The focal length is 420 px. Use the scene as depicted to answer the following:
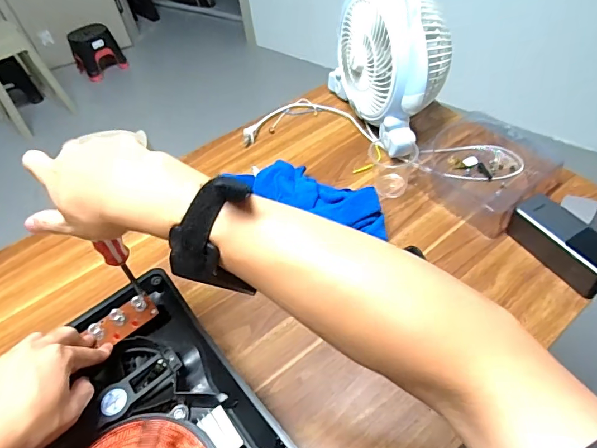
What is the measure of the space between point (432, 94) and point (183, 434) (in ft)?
1.91

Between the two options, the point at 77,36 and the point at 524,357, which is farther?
the point at 77,36

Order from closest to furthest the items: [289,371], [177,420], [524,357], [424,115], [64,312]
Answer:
[524,357], [177,420], [289,371], [64,312], [424,115]

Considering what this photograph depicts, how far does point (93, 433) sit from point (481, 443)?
1.191 ft

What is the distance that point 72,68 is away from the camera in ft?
7.92

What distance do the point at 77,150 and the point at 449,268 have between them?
1.434 feet

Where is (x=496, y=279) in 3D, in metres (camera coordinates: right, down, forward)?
(0.251, 0.070, 0.528)

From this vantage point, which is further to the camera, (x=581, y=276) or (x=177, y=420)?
(x=581, y=276)

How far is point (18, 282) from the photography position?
603 millimetres

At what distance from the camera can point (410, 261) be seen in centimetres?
25.1

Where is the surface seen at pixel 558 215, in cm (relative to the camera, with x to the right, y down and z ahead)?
(32.8, -1.1, 52.1)

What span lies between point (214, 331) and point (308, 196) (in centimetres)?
20.6

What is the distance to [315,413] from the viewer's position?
0.45 meters

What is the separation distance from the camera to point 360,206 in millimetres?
539

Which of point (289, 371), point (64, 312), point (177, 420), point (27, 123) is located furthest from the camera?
point (27, 123)

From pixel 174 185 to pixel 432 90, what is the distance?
52.4cm

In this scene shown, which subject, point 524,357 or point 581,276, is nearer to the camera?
point 524,357

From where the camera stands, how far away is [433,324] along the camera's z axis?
0.23 metres

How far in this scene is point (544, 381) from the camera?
20.5cm

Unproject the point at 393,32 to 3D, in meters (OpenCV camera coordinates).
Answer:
(0.137, -0.275, 0.588)

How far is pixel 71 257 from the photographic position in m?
0.63

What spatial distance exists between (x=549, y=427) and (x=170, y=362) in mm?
369

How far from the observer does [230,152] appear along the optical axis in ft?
2.44
